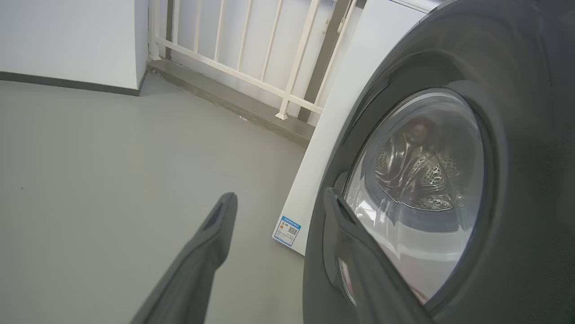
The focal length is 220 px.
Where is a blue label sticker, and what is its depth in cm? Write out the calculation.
Position in the image: (290, 231)
Endpoints: (276, 226), (296, 236)
Span in the image = sqrt((296 - 276)**2 + (236 - 226)**2) = 22 px
Actual span ~ 6.6 cm
Depth = focal length * actual span / span in the image = 220 * 6.6 / 22 = 66.0 cm
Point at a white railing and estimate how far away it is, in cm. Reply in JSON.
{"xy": [289, 97], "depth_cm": 123.3}
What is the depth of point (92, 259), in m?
0.476
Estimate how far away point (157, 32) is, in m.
1.297
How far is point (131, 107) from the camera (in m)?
1.051
